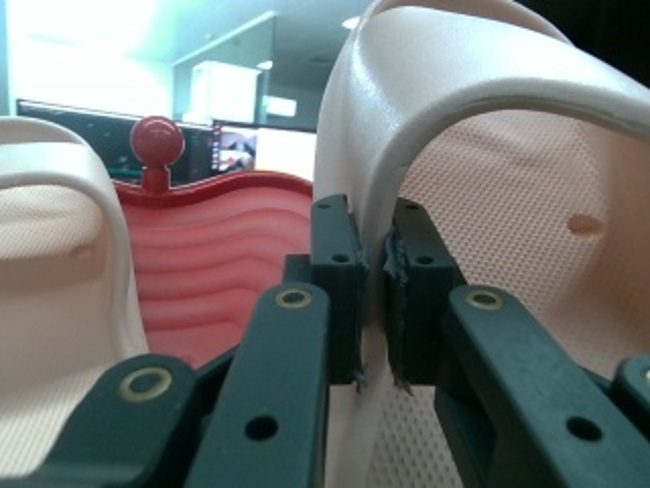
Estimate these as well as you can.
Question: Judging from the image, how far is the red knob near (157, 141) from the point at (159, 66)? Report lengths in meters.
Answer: The segment joining the red knob near (157, 141) and the point at (159, 66) has a length of 3.82 m.

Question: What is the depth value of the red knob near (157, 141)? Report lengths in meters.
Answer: From the lens, the red knob near (157, 141) is about 0.27 m away.

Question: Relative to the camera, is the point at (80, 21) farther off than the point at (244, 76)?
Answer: no

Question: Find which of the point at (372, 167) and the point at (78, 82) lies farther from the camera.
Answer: Comparing how far the point at (372, 167) and the point at (78, 82) are from the camera, the farther is the point at (78, 82).

